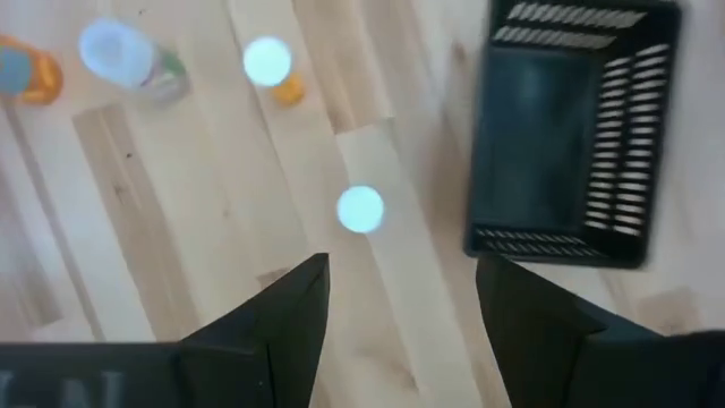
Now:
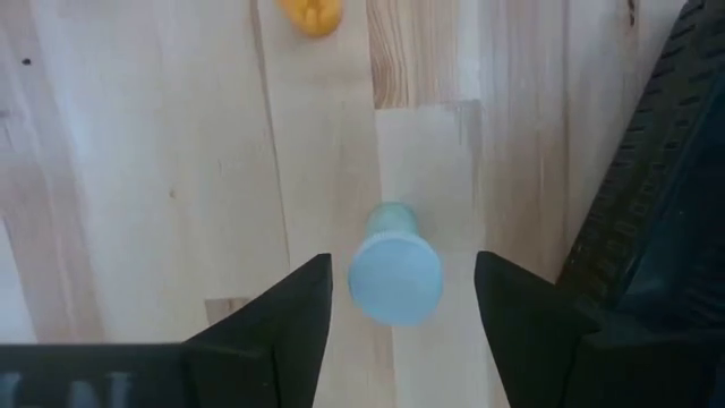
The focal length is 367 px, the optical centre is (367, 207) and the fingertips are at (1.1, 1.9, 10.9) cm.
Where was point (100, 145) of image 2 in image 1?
[178, 195]
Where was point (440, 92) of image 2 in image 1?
[369, 117]
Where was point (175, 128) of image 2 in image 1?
[221, 173]
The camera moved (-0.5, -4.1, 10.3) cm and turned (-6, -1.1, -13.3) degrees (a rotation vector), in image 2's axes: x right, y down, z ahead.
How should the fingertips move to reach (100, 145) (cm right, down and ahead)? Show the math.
Match in image 1: (178, 195)
Lens distortion: small
Corrected for the turn = (178, 195) rotated by (6, 1.1, 13.3) degrees = (196, 114)
Parallax in x = 196 - 100 = 96 px
Pixels from centre = 196 - 367 = -171 px
Depth = (focal length * move right - pixels from centre * move ahead) / parallax = (367 * (-0.5) - (-171) * 10.3) / 96 = (-183.5 - (-1761.3)) / 96 = 1577.8 / 96 = 16.4 cm
Right of the camera: about -12.1 cm
Down from the camera: about -2.8 cm
From the fingertips = (right, down, depth) - fingertips = (-12.1, -2.8, 16.4) - (1.1, 1.9, 10.9) = (-13.2, -4.7, 5.5) cm
Between the fingers? no
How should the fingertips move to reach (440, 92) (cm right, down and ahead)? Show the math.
Match in image 1: (369, 117)
Lens distortion: small
Corrected for the turn = (369, 117) rotated by (6, 1.1, 13.3) degrees = (402, 79)
Parallax in x = 402 - 440 = -38 px
Pixels from centre = 402 - 367 = 35 px
Depth = (focal length * move right - pixels from centre * move ahead) / parallax = (367 * (-0.5) - 35 * 10.3) / (-38) = (-183.5 - 360.5) / (-38) = -544 / (-38) = 14.3 cm
Right of the camera = (x - centre x) * depth / focal length = (440 - 367) * 14.3 / 367 = 2.8 cm
Down from the camera = (y - centre y) * depth / focal length = (92 - 207) * 14.3 / 367 = -4.5 cm
From the fingertips = (right, down, depth) - fingertips = (2.8, -4.5, 14.3) - (1.1, 1.9, 10.9) = (1.7, -6.4, 3.4) cm
Between the fingers? no
